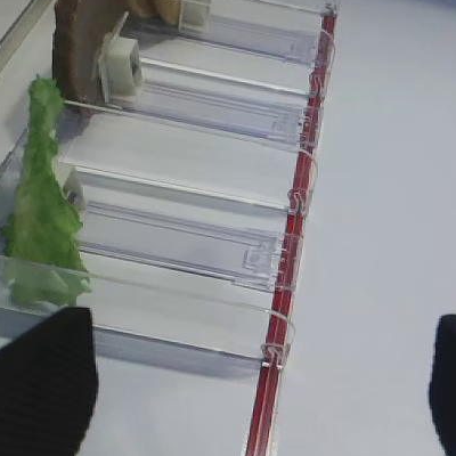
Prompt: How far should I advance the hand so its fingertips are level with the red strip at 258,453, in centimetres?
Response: Around 10.8 cm forward.

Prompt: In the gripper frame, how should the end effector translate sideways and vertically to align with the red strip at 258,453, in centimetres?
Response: Move 0.6 cm left and 13.6 cm down.

